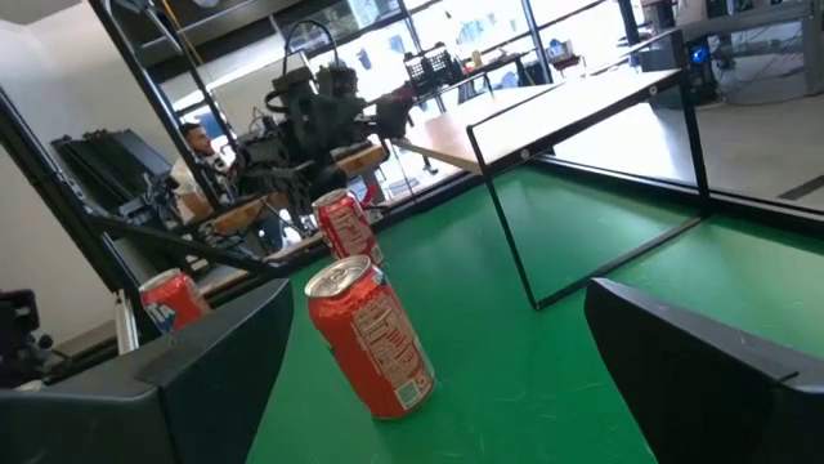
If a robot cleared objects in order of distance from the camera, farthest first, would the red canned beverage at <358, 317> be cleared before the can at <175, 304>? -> no
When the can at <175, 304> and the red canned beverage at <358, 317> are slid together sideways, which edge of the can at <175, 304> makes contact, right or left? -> right
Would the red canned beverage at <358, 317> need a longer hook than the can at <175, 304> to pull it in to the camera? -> no
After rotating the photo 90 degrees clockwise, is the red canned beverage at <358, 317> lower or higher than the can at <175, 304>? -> lower
